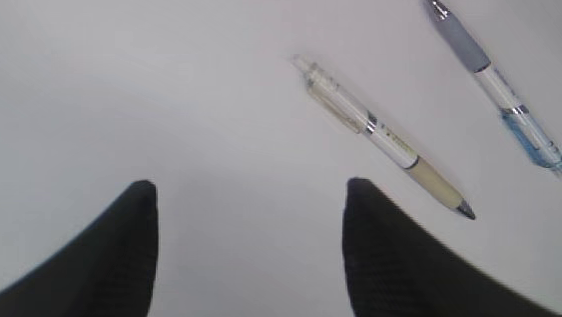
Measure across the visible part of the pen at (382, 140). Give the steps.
Physical size ≈ 14.5 cm
Endpoints: (292, 61), (471, 218)
Size in the image = √((471 - 292)² + (218 - 61)²) = 238 px
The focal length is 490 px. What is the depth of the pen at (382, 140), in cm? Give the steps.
Distance from the camera = focal length × physical size / size in the image = 490 × 14.5 / 238 = 29.9 cm
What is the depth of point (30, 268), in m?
0.258
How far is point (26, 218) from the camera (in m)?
0.258
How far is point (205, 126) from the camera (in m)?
0.277
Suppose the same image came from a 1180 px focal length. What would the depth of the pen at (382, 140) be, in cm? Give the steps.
Distance from the camera = focal length × physical size / size in the image = 1180 × 14.5 / 238 = 71.9 cm
